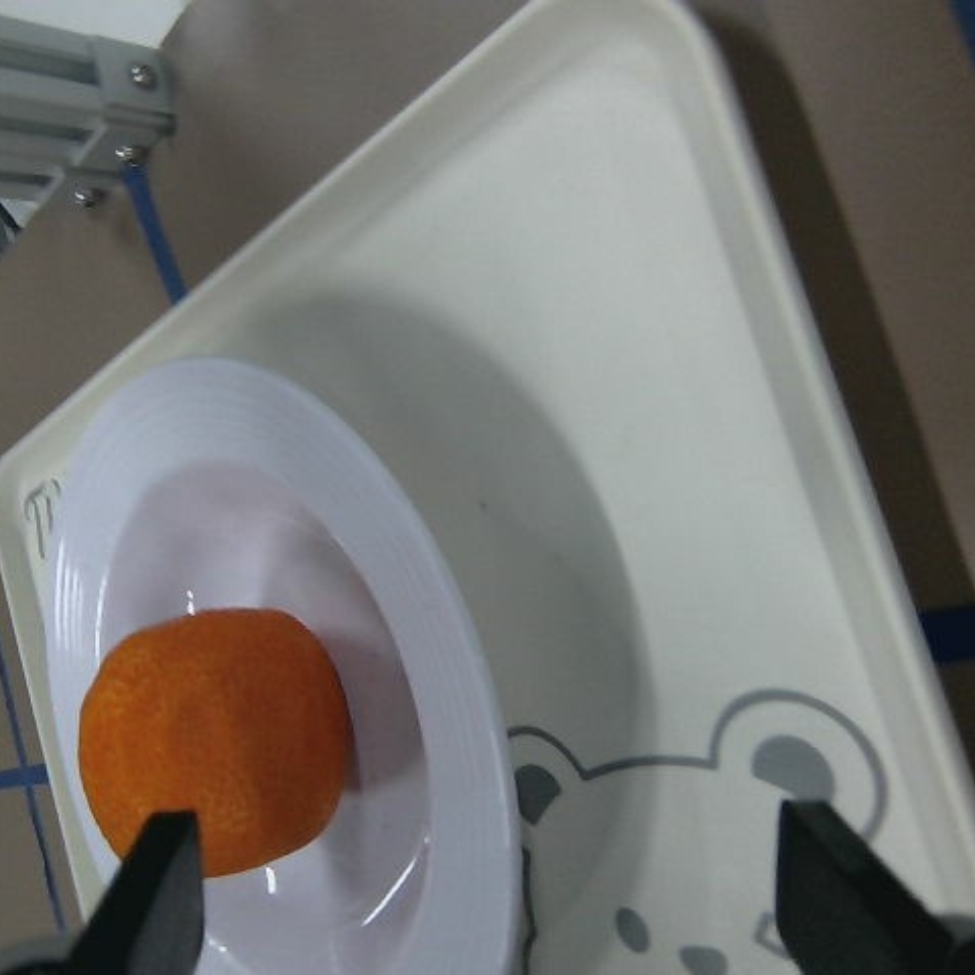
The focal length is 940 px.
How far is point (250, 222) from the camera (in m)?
0.292
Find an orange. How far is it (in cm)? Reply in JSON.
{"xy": [216, 716], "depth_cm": 24.0}
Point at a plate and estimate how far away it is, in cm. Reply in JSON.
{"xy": [220, 488], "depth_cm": 28.4}
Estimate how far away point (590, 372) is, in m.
0.210
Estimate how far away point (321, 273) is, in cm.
26.8
